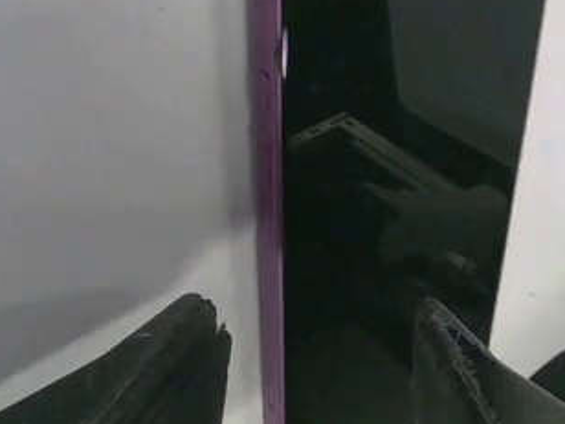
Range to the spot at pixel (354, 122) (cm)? 16.1 cm.
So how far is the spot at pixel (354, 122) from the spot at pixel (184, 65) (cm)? 3.8 cm.
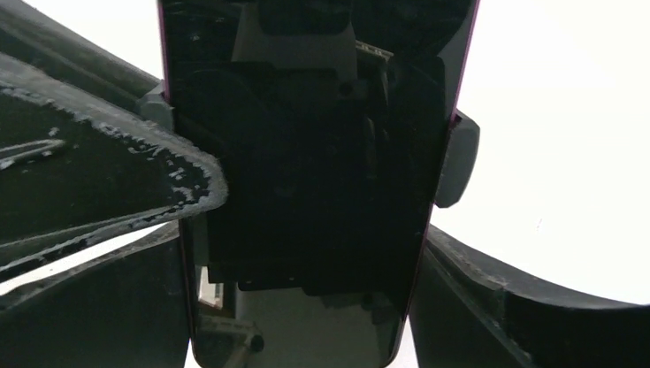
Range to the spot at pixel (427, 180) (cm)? 10.2 cm.
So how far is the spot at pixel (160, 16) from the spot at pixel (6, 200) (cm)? 5.1 cm.
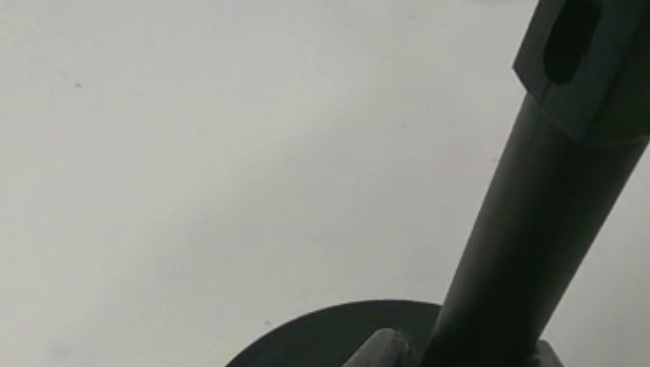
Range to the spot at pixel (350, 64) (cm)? 33.6 cm.
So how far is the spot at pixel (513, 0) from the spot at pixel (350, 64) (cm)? 10.1 cm.
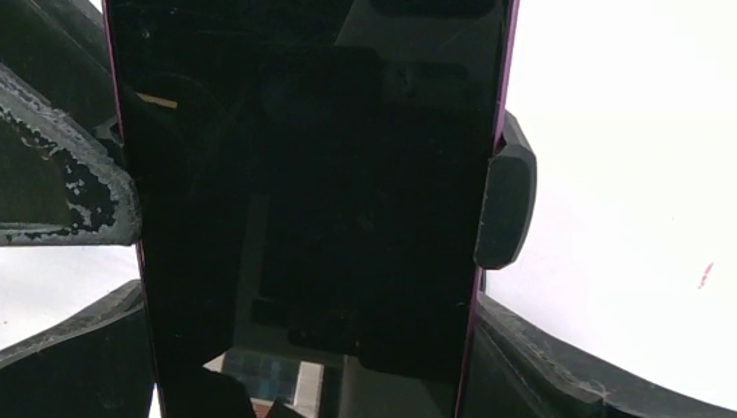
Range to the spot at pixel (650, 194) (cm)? 33.0 cm.
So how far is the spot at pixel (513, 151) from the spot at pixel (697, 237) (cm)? 26.8 cm.
